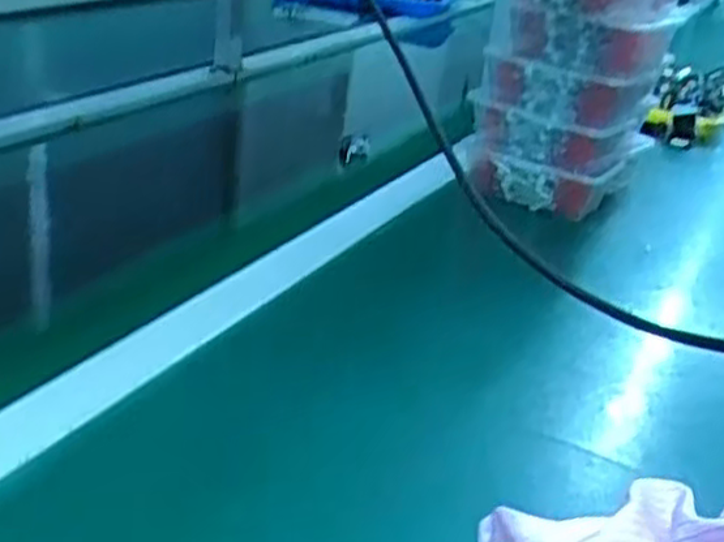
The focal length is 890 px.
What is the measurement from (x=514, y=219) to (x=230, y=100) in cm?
53.4

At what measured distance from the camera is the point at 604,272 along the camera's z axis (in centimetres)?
100.1

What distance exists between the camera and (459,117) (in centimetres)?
200.8

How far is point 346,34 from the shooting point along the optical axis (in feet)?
5.626

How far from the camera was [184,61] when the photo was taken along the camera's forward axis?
4.136ft

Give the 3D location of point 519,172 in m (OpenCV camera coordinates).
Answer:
(0.174, -0.108, 0.987)

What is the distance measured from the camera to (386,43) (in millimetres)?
1828

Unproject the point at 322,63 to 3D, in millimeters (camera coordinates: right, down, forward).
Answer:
(-71, -376, 1614)

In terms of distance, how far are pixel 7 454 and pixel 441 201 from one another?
1.904 ft

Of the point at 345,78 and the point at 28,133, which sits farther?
the point at 345,78

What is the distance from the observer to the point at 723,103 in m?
1.383

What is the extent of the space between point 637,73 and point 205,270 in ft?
2.594

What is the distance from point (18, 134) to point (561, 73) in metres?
0.611

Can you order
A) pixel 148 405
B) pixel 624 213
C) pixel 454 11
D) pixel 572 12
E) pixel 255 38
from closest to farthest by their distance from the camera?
pixel 148 405, pixel 572 12, pixel 624 213, pixel 255 38, pixel 454 11

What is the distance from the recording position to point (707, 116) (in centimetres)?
135.2

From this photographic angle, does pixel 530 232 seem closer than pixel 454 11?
Yes

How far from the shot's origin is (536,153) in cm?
97.2

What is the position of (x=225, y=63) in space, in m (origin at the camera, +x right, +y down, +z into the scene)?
(-0.204, -0.309, 1.324)

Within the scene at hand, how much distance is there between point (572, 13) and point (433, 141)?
3.498 ft

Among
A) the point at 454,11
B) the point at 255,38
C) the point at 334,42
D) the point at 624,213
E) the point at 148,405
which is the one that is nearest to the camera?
the point at 148,405

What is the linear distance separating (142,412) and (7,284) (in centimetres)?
67.9

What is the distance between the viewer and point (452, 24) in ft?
6.617

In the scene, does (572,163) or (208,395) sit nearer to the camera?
(208,395)
